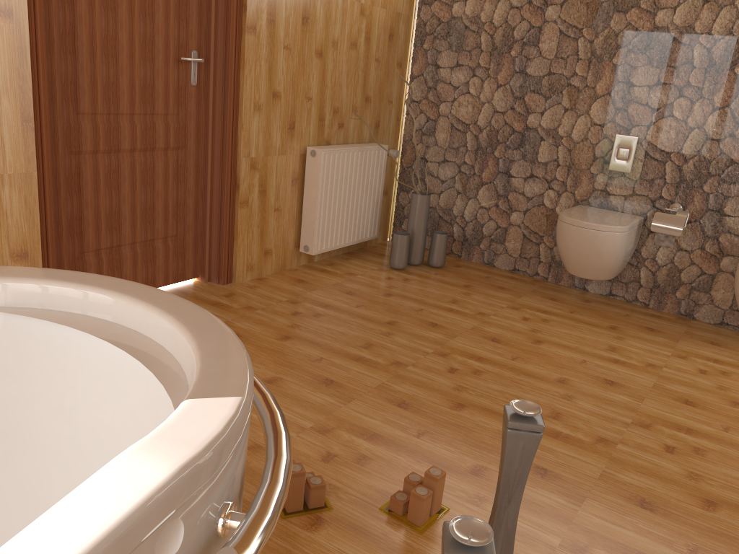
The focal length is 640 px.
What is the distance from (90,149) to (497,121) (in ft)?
7.75

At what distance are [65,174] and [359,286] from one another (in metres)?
1.57

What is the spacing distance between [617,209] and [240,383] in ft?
10.6

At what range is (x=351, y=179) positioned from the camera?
12.4 ft

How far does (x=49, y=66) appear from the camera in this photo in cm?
241

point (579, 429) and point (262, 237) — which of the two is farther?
point (262, 237)

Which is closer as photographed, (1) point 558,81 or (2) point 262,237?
(2) point 262,237

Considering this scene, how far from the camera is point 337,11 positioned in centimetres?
348

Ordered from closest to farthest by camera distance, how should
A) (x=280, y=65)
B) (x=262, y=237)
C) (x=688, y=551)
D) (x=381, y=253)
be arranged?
(x=688, y=551) < (x=280, y=65) < (x=262, y=237) < (x=381, y=253)

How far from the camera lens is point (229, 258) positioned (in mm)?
3295

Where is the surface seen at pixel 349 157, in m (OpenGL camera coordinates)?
(-0.11, 0.69, -3.70)

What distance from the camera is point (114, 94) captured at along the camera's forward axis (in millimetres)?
2673

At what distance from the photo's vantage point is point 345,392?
7.68ft

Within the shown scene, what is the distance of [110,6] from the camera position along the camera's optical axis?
2.56 m

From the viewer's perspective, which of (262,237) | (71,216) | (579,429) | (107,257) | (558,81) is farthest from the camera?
(558,81)

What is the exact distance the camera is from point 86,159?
104 inches

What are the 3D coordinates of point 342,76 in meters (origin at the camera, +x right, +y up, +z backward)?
(-0.15, 1.15, -3.65)

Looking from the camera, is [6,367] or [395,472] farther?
[395,472]

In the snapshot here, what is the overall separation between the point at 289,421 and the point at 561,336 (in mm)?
1562

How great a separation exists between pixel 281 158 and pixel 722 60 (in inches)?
90.2

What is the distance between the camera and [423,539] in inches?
64.5

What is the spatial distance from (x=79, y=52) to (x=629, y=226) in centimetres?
266

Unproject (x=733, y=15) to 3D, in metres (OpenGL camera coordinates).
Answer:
(1.79, 1.29, -3.15)
